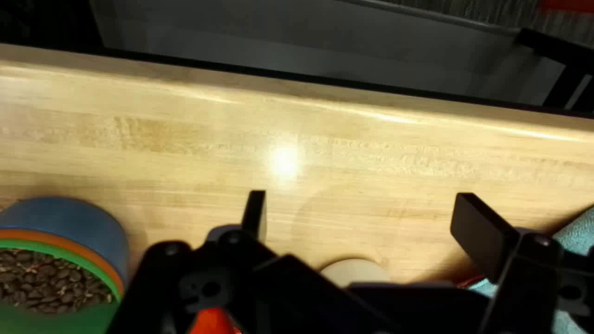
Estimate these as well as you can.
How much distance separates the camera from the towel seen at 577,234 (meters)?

0.320 m

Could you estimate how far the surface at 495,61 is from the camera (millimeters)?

1285 mm

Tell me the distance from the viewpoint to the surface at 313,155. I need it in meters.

0.262 m

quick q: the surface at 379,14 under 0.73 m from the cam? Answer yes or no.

no

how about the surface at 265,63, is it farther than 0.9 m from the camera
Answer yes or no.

yes

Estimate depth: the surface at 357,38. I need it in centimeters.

116.3 cm

